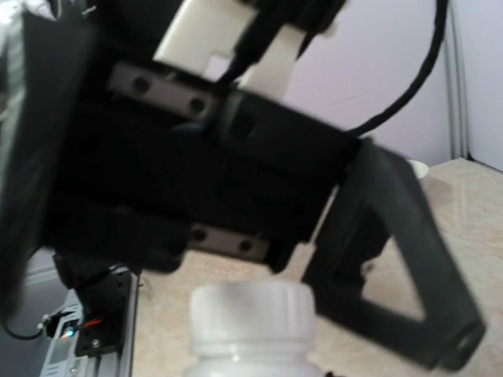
Q: Before I do anything, I need to know how wide the round white cap at x=254, y=312 is.
A: 1.3 cm.
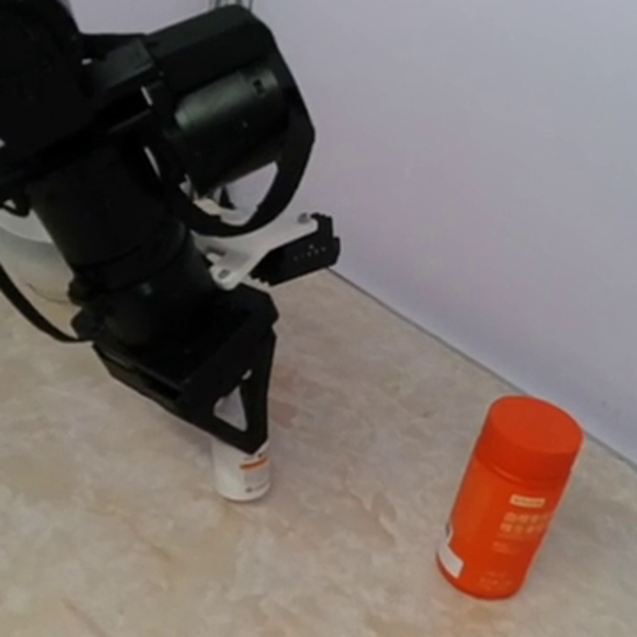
Q: Before I do anything, I need to know how wide the red-orange bottle at x=529, y=443 is.
A: 5.1 cm.
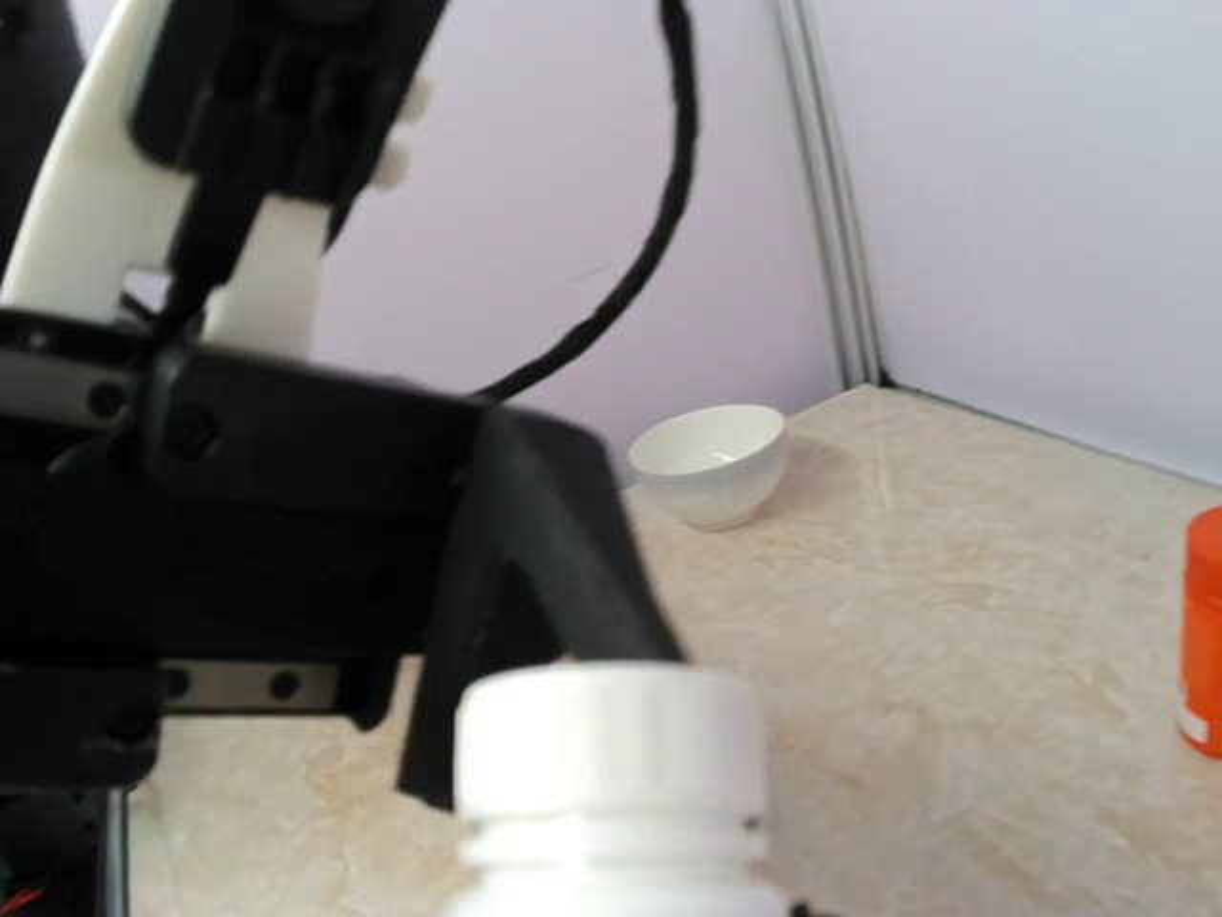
Q: Before I do anything, I need to know how wide the white cap at x=592, y=736 is.
A: 1.3 cm.
